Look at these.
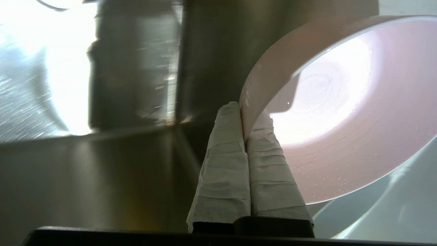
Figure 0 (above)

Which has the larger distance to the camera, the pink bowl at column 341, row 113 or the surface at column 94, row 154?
the surface at column 94, row 154
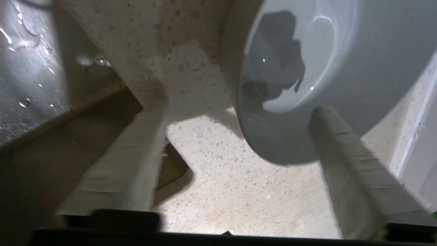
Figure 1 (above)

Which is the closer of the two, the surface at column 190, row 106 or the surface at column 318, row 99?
the surface at column 190, row 106
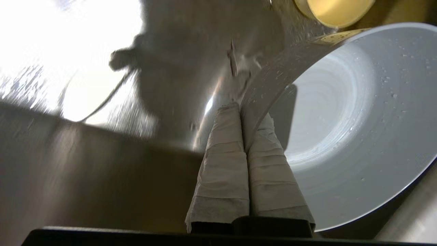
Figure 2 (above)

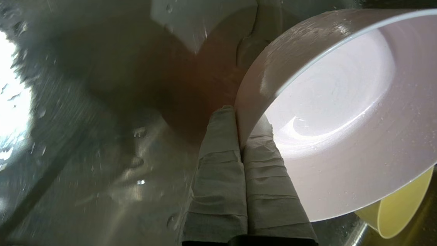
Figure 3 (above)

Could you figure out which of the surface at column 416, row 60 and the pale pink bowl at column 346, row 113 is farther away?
the pale pink bowl at column 346, row 113
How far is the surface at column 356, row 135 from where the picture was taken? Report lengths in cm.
19.3 centimeters
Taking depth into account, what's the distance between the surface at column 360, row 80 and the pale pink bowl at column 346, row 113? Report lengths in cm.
2.8 centimeters
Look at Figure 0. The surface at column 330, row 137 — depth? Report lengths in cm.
19.4 centimeters
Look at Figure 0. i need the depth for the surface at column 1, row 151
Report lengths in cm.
31.3 centimeters
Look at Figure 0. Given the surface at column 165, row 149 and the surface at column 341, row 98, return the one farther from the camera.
the surface at column 165, row 149
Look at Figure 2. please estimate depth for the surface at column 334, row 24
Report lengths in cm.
28.9 centimeters
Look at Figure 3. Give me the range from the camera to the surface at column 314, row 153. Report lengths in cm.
20.0 centimeters
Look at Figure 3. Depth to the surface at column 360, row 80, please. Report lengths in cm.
17.1 centimeters
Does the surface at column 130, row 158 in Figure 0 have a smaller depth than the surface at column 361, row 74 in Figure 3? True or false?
false
